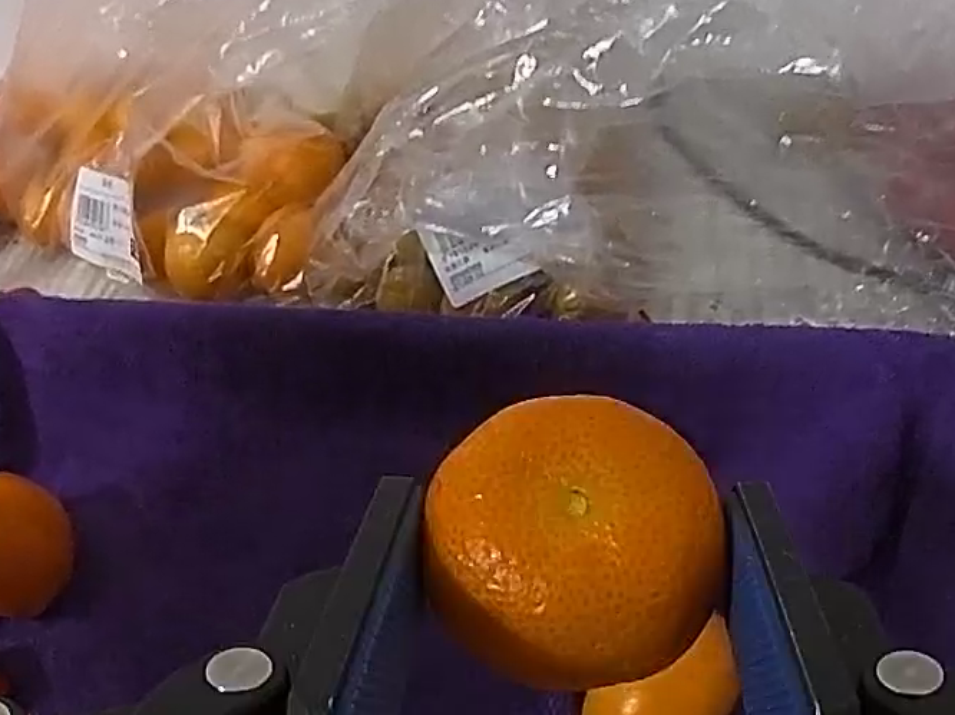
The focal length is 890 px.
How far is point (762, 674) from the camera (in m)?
0.087
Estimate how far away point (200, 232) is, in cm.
28.8
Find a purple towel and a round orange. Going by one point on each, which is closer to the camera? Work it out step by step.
Purple towel: pixel (211, 446), depth ≈ 25.6 cm
Round orange: pixel (569, 523), depth ≈ 10.2 cm
Compare the depths: 10.2 < 25.6
Closer to the camera: round orange
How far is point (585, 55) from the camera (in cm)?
22.7
